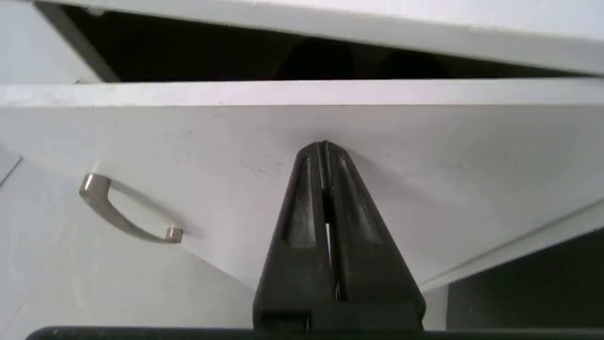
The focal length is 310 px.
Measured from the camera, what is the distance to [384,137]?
17.4cm

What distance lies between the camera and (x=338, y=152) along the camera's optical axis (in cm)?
17.1

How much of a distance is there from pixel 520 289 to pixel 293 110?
0.564 metres

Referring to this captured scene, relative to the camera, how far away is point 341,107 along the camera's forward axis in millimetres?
161

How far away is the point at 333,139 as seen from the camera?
185 millimetres

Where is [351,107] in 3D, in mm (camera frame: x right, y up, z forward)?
(26, 32, 159)

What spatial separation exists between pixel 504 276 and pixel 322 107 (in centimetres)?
59.6

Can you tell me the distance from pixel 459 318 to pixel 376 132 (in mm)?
765

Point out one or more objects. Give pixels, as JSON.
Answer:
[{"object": "metal handle", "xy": [115, 218]}]

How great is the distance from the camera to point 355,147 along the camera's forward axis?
0.190 metres

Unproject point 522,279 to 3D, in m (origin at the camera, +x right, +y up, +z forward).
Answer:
(0.372, -0.184, 0.512)

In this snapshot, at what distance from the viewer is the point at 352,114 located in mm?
164

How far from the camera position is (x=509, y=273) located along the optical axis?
553 millimetres

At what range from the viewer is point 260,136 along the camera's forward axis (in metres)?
0.184
